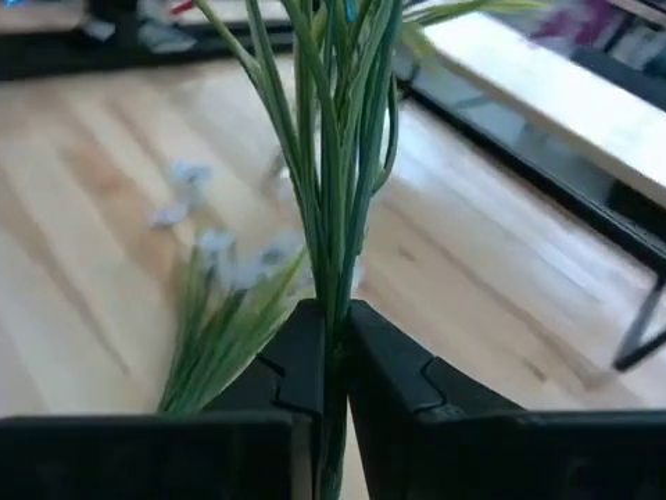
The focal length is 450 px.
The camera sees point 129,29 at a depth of nineteen inches.
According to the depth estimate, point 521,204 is twenty-two inches from the camera.
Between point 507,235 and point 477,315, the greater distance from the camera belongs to point 507,235.
